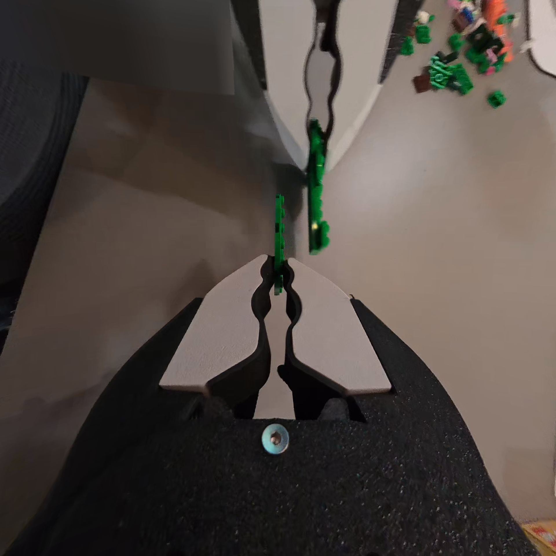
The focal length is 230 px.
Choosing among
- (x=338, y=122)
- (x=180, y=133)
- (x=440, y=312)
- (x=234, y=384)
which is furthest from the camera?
(x=440, y=312)

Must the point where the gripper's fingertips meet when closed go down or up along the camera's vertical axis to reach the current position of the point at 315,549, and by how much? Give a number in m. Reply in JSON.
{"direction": "down", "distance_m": 0.053}

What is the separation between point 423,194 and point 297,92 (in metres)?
0.18

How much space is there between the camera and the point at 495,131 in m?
0.28

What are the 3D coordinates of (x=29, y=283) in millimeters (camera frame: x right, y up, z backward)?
(-162, -4, -152)

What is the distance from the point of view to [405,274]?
0.23 meters

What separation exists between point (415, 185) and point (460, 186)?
0.06m

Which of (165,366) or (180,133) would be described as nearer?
(165,366)

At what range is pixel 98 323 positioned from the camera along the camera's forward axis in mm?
161

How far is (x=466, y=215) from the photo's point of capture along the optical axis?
10.16 inches

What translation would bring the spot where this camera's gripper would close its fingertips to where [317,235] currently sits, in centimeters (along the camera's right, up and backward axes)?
(2.6, 1.9, -1.6)

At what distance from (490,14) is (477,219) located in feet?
0.82

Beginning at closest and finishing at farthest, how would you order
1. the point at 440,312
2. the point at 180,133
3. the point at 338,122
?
the point at 338,122 → the point at 180,133 → the point at 440,312

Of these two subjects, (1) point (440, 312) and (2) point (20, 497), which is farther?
(1) point (440, 312)

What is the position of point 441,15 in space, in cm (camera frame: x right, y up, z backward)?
(18.5, 29.8, -26.4)

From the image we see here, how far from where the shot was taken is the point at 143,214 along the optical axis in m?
0.17

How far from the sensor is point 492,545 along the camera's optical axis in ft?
0.12

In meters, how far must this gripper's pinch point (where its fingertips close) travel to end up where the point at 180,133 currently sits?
0.14

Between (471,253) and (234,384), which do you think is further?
(471,253)

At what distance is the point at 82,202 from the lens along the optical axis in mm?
162

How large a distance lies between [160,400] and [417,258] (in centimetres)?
25.2

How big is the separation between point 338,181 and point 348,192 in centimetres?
1.4

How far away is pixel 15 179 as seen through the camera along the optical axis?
146 mm

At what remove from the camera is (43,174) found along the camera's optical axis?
0.16 m

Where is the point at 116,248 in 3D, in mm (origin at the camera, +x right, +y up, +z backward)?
(-115, 21, -167)

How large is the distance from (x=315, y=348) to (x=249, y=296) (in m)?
0.03

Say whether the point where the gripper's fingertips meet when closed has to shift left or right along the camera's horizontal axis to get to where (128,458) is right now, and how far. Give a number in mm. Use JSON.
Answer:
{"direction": "left", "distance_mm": 30}
